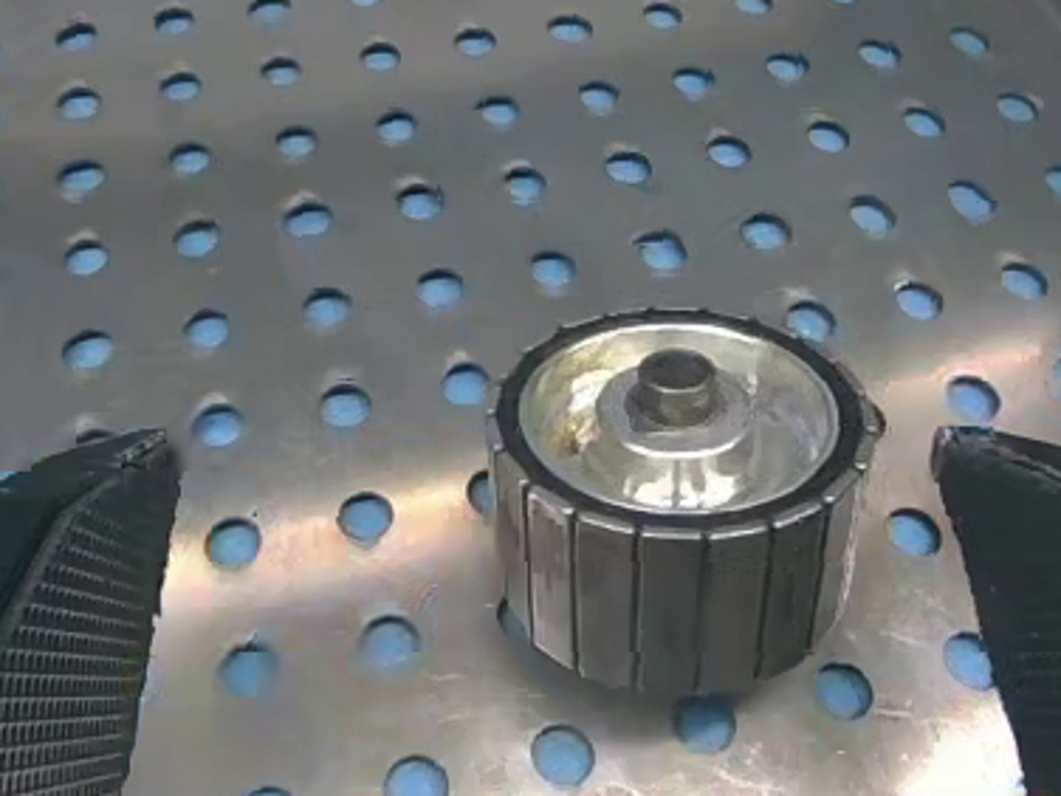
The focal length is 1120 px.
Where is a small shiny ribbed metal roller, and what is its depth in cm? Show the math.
Position in the image: (678, 450)
Endpoints: (628, 686), (709, 314)
Size in the image = √((709 - 628)² + (686 - 314)²) = 381 px
True size ≈ 4.8 cm
Depth = focal length × true size / size in the image = 1120 × 4.8 / 381 = 14.1 cm
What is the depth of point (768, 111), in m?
0.202
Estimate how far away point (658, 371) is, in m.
0.136
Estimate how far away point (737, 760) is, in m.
0.142
